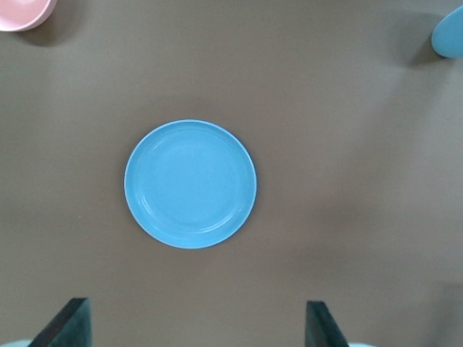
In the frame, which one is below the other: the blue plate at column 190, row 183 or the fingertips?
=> In the frame, the fingertips are below the blue plate at column 190, row 183.
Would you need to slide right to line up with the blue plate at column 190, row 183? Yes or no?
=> no
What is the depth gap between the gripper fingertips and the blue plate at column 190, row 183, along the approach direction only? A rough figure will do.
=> Something like 41 centimetres.
